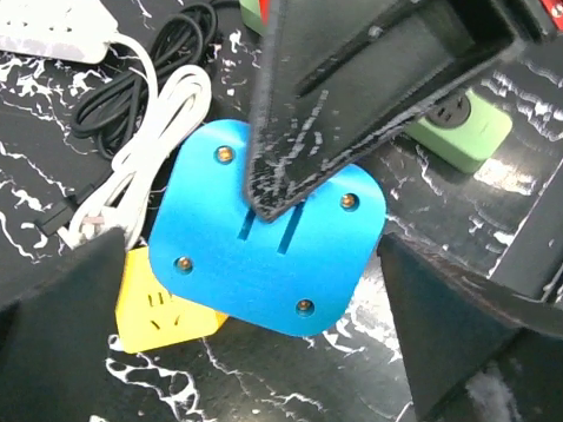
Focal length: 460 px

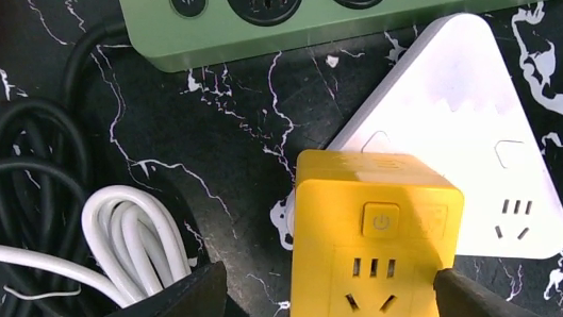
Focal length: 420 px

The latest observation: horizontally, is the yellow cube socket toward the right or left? right
